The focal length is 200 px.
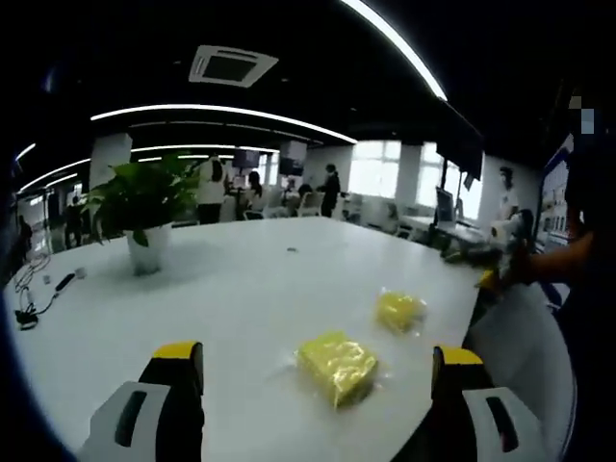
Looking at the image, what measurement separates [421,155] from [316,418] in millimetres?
5149

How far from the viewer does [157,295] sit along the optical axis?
0.33m

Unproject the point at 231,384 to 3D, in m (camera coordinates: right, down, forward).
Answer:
(-0.108, 0.168, 0.195)

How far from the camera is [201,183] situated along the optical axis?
7.371 feet

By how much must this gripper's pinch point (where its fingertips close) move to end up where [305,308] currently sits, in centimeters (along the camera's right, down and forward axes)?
(-2.3, 6.6, 26.4)

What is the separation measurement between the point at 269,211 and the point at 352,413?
2.78 metres

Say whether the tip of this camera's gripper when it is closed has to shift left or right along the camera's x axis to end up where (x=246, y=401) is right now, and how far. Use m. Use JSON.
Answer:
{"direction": "left", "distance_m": 0.081}

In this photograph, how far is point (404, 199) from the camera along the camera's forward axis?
4.44 meters

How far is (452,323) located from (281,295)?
388 millimetres

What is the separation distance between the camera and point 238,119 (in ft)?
13.33

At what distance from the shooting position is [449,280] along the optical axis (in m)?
0.59

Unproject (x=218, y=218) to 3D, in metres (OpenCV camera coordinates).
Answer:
(-1.413, -0.437, 2.597)

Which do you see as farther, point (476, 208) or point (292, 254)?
point (476, 208)

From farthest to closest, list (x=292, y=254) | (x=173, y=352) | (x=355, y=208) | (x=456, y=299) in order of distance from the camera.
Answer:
(x=355, y=208), (x=292, y=254), (x=456, y=299), (x=173, y=352)

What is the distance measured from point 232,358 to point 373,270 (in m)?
0.49

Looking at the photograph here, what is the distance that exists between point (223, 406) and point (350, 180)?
5.79m

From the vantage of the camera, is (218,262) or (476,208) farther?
(476,208)

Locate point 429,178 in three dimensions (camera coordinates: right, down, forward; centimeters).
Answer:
(253.5, -161.0, 395.3)

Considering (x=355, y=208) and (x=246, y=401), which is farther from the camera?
(x=355, y=208)

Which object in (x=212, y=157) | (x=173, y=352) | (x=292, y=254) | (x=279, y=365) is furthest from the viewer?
(x=212, y=157)

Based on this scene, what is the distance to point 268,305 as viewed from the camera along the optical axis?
0.38 meters

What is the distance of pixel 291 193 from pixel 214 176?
1705 millimetres

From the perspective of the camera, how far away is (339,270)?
0.59 metres

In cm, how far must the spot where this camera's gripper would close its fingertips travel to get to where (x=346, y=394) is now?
12.5

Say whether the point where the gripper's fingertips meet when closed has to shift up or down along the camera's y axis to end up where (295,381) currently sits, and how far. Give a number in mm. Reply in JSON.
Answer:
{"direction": "down", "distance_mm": 120}

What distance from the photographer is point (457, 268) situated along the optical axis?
72.0cm

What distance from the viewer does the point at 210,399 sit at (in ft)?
0.54
